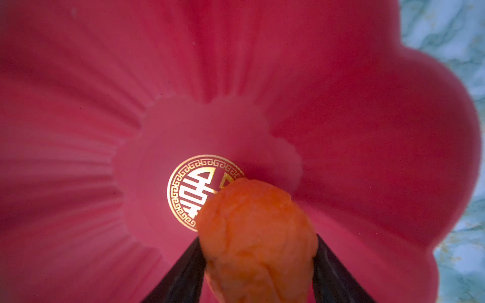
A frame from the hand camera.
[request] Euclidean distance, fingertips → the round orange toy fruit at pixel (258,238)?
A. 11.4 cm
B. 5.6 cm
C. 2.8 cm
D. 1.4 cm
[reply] C.
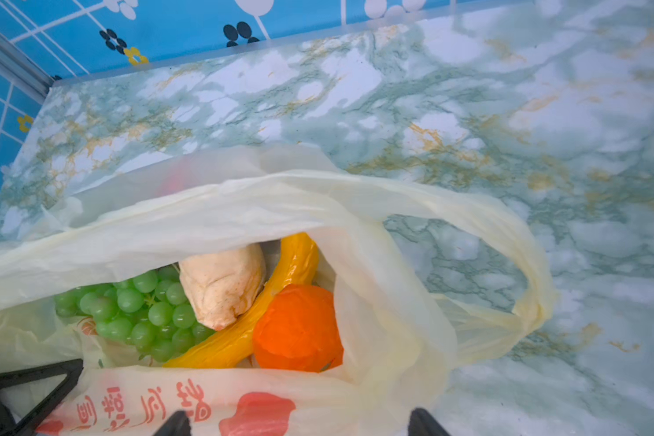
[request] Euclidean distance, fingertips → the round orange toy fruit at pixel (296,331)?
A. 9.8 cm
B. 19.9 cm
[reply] A.
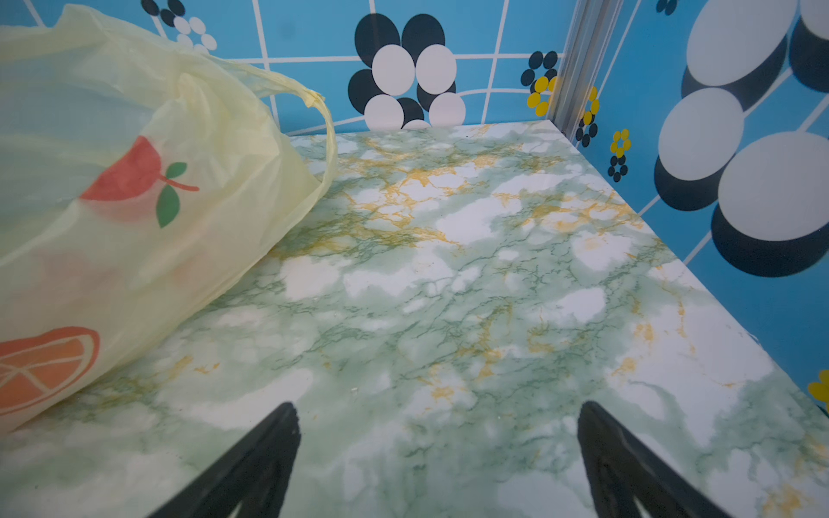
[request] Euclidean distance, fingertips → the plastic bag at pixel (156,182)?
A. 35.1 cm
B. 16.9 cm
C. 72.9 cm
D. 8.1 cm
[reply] B.
